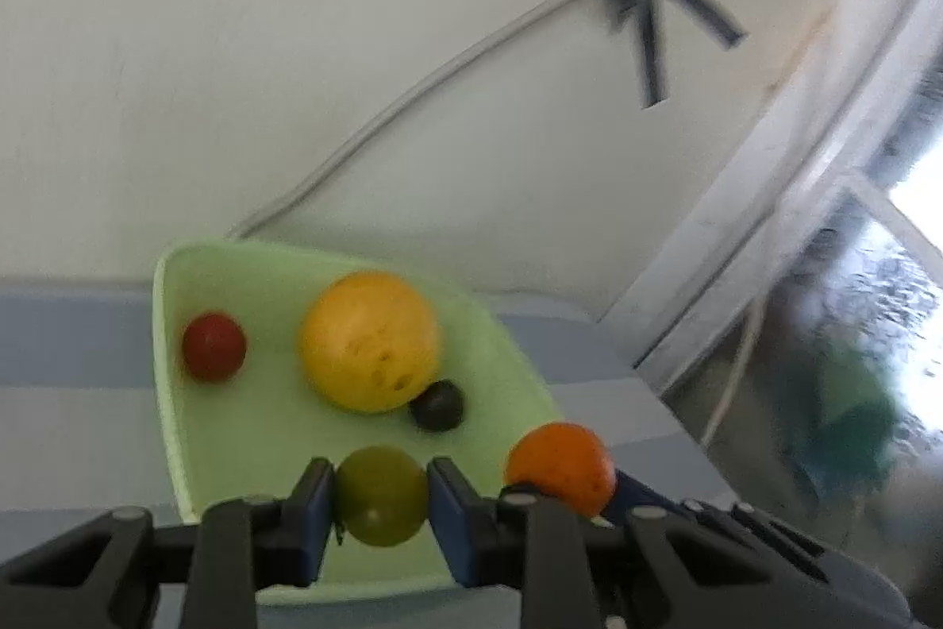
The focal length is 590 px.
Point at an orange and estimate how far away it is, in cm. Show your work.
Pixel: (367, 336)
Endpoints: (319, 296), (422, 391)
Size in the image = sqrt((422 - 319)**2 + (391 - 296)**2) = 140 px
Actual size ~ 6.1 cm
Depth = focal length * actual size / size in the image = 590 * 6.1 / 140 = 25.7 cm
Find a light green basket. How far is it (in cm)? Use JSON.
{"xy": [244, 436], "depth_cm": 24.8}
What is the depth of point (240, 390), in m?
0.264
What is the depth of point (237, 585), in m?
0.074
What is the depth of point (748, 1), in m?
0.320
